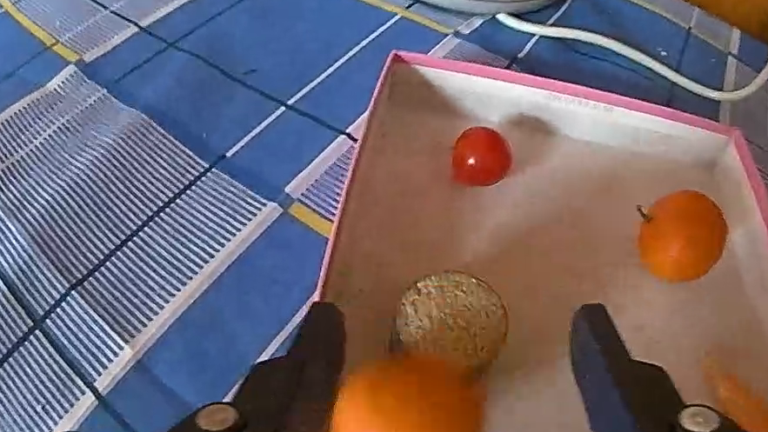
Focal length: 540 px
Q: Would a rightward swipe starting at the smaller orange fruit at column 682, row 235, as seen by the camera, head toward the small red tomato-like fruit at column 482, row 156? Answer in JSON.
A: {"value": "no"}
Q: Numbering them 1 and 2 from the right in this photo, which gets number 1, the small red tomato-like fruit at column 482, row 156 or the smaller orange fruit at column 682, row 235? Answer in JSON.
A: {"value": "the smaller orange fruit"}
